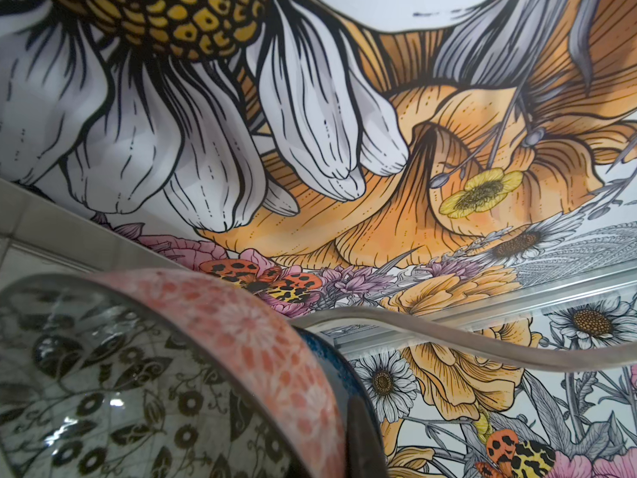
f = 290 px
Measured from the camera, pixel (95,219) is 207 mm away.
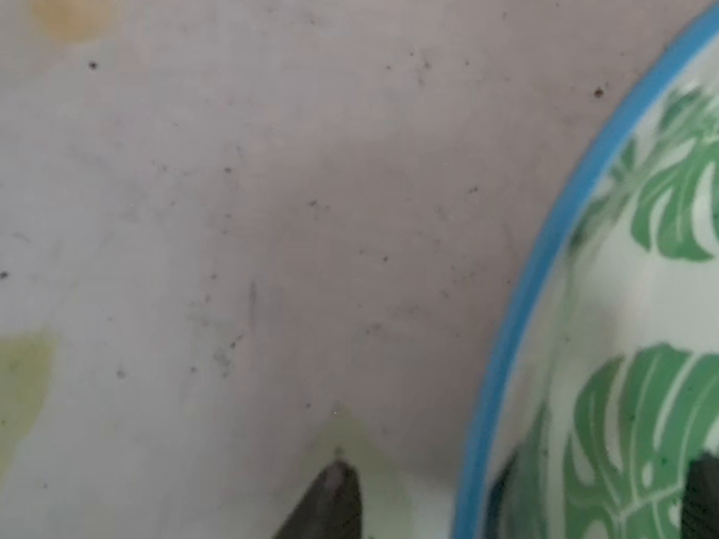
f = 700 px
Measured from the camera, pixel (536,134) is 112 mm away.
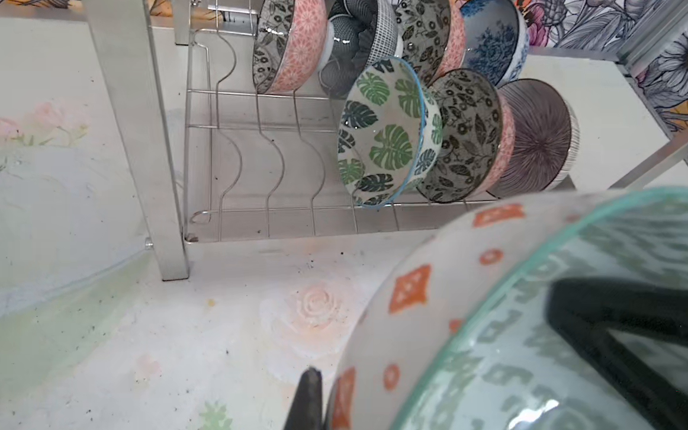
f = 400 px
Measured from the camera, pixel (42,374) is 287 mm away.
